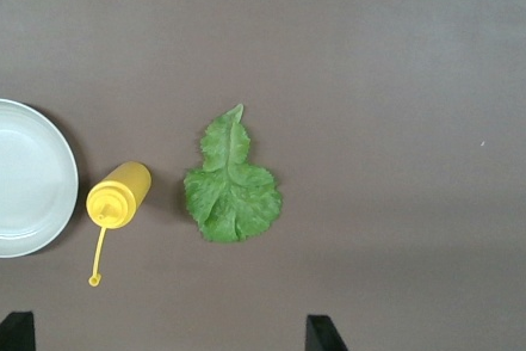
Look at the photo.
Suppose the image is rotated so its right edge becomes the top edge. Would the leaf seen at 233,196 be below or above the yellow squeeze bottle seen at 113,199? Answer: Above.
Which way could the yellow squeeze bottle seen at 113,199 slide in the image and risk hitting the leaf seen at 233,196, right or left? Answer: Right.
